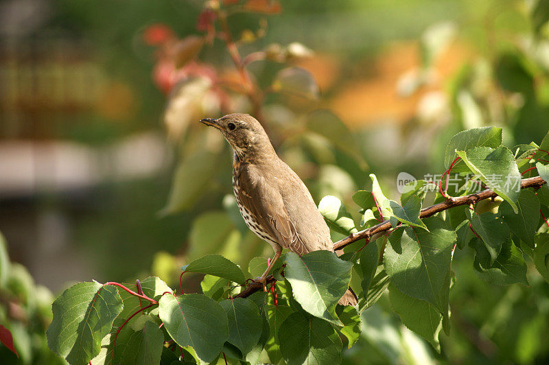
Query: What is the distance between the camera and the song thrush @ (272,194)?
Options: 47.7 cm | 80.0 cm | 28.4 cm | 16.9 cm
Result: 80.0 cm
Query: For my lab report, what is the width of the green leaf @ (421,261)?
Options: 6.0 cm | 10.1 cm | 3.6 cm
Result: 6.0 cm
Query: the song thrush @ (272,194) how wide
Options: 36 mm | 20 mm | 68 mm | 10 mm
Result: 68 mm
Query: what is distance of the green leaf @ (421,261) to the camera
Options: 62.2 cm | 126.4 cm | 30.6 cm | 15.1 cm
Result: 62.2 cm
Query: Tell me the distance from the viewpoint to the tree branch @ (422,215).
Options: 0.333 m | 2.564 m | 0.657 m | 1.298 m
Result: 0.657 m
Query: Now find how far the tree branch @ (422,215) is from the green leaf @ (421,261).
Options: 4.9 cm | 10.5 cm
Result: 4.9 cm
